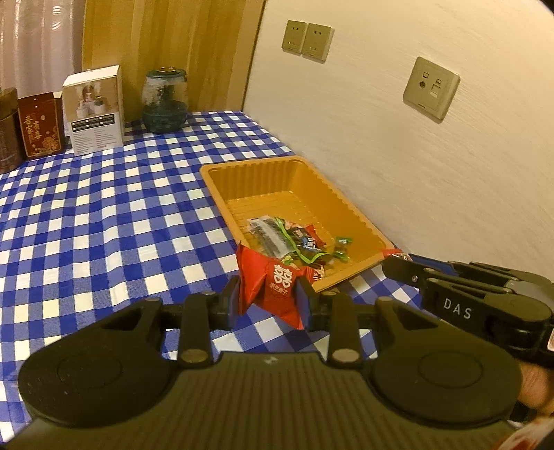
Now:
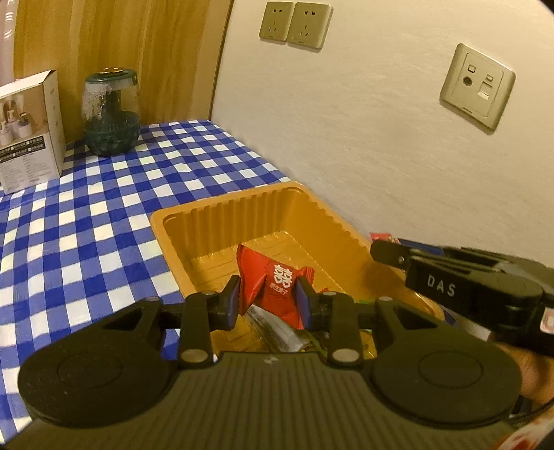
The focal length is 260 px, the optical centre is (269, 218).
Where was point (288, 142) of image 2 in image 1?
[300, 130]
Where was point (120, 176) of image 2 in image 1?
[172, 148]
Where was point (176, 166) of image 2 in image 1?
[214, 144]
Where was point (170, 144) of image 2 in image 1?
[210, 128]
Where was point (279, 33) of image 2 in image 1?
[296, 46]
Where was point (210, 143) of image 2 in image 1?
[241, 129]
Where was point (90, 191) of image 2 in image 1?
[149, 156]
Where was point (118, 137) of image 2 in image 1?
[170, 120]
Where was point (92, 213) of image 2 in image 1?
[152, 170]
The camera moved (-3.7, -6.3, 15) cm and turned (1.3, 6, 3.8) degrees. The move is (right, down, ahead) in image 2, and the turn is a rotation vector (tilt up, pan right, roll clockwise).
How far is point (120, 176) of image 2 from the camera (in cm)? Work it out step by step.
In image 1: (172, 148)
Lens distortion: too large to triangulate
Estimated depth ~ 39.3 cm
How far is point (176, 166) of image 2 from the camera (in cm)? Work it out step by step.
In image 1: (214, 144)
Lens distortion: too large to triangulate
Estimated depth ~ 45.1 cm
